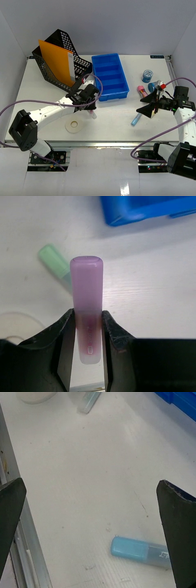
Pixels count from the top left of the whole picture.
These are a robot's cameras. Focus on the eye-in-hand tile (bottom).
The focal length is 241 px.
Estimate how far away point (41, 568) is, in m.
0.33
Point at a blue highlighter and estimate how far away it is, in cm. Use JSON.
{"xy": [142, 549], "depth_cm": 28.6}
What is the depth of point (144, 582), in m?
0.28
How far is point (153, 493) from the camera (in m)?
0.33
